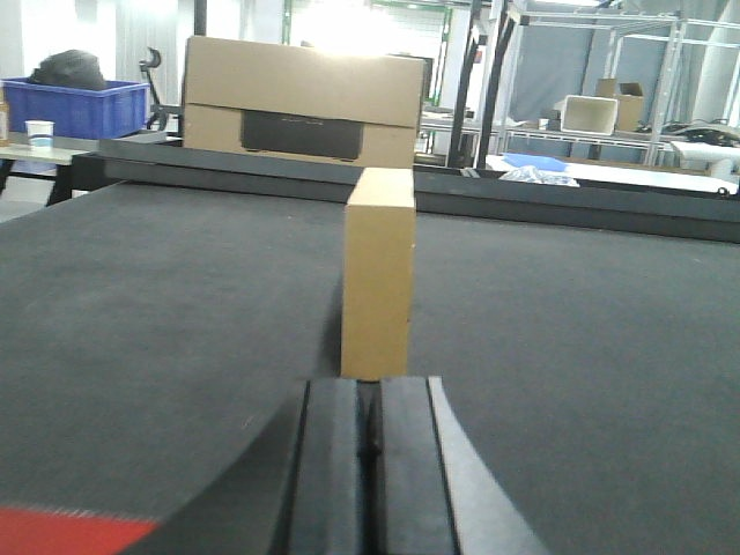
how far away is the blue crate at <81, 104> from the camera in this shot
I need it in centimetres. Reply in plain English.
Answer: In camera coordinates, the blue crate at <81, 104> has a depth of 176.5 cm.
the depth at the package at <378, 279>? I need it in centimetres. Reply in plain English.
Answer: The camera depth at the package at <378, 279> is 41.7 cm.
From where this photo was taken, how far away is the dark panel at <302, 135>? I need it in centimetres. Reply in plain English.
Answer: From the viewpoint of this photo, the dark panel at <302, 135> is 111.7 cm away.
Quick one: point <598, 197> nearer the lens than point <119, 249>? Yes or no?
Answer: no
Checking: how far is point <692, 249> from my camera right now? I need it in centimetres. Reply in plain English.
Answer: In camera coordinates, point <692, 249> has a depth of 104.2 cm.
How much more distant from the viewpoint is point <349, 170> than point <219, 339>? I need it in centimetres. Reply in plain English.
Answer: Subtracting the depth of point <219, 339> from that of point <349, 170> gives 57.6 cm.
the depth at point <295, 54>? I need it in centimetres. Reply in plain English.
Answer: Seen from the camera, point <295, 54> lies at a depth of 107.5 cm.
